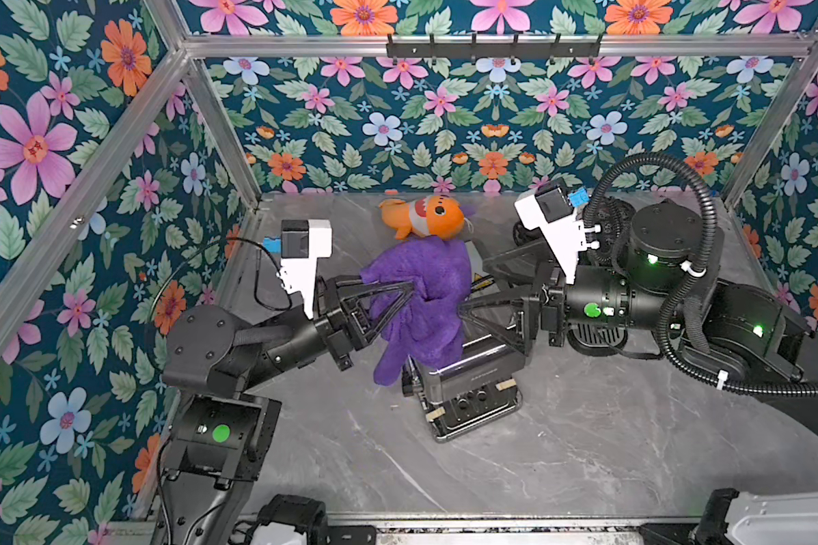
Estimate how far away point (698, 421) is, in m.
0.882
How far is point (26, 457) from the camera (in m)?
0.644
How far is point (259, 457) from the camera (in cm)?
47.1
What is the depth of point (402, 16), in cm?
91.7
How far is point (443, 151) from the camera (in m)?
1.167
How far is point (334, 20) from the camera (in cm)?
92.5
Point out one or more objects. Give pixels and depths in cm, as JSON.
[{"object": "black hook rail", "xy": [557, 49], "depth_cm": 93.3}]
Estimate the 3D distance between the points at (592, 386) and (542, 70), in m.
0.625
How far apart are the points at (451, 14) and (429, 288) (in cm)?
61.1
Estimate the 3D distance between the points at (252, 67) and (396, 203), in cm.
40.8
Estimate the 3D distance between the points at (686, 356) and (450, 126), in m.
0.810
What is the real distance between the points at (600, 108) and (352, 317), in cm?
79.6
